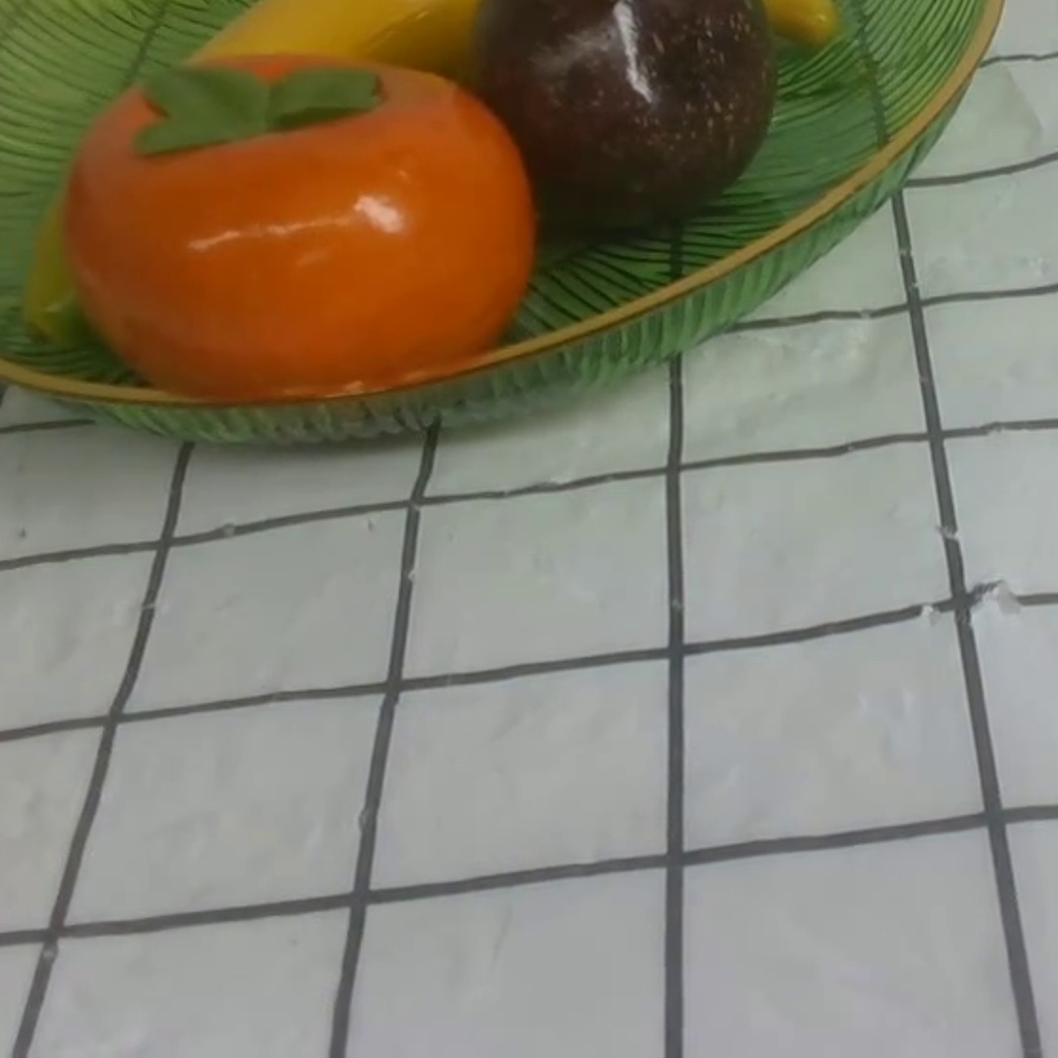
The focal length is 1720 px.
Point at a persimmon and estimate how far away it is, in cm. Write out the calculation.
Location: (299, 225)
Opposite edges: (63, 243), (532, 206)
Apparent size = √((532 − 63)² + (243 − 206)²) = 470 px
Actual size ≈ 8.1 cm
Depth = focal length × actual size / apparent size = 1720 × 8.1 / 470 = 29.6 cm
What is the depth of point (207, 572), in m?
0.312
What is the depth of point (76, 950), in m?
0.259
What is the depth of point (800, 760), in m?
0.264
